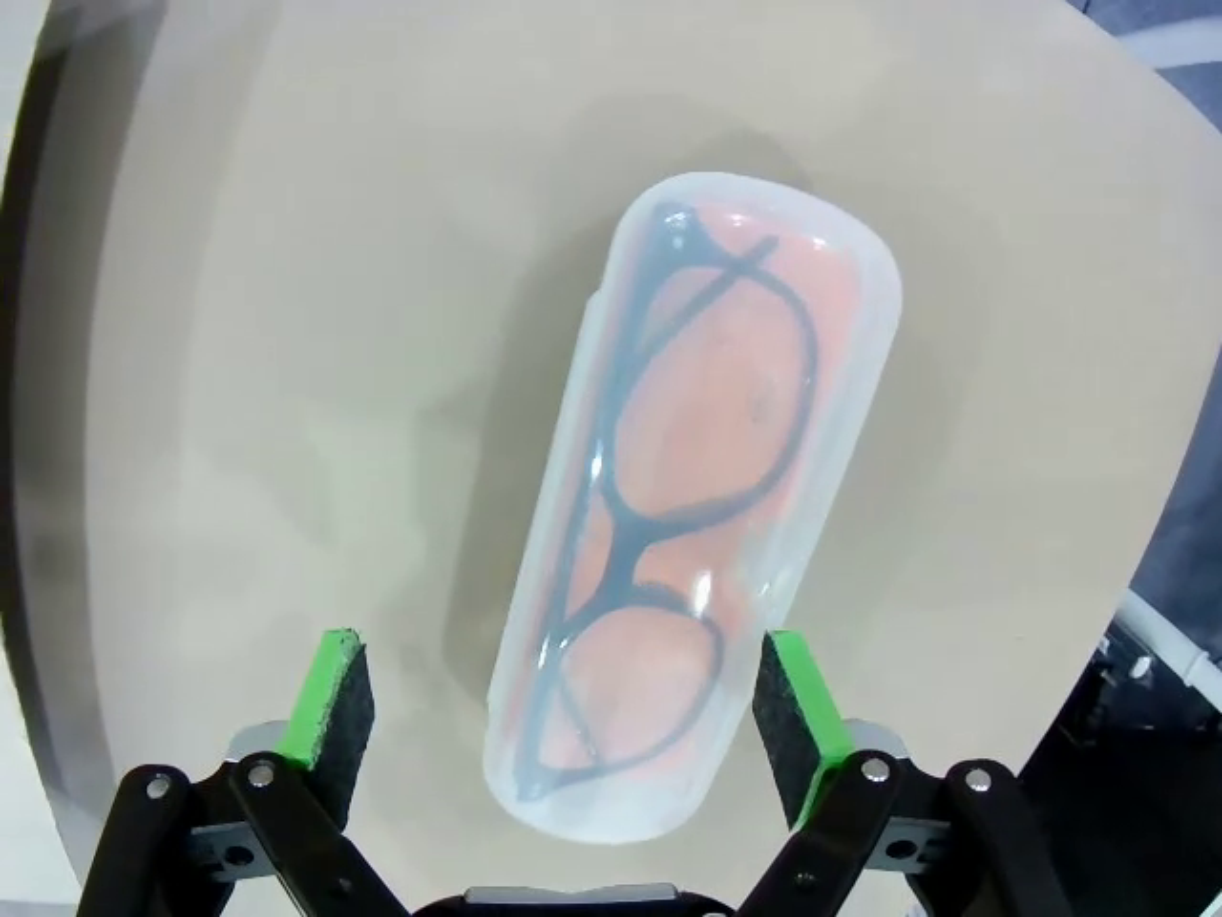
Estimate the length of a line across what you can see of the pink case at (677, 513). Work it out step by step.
Actual size ~ 7.0 cm
Edges: (547, 469), (809, 559)
Size in the image = sqrt((809 - 547)**2 + (559 - 469)**2) = 277 px
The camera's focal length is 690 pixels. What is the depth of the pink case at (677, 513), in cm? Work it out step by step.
Distance = focal length * actual size / size in the image = 690 * 7.0 / 277 = 17.4 cm
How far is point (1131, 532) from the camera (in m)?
0.18
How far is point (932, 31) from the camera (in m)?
0.13
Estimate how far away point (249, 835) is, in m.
0.08
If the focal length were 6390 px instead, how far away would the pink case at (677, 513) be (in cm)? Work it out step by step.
Distance = focal length * actual size / size in the image = 6390 * 7.0 / 277 = 161.5 cm
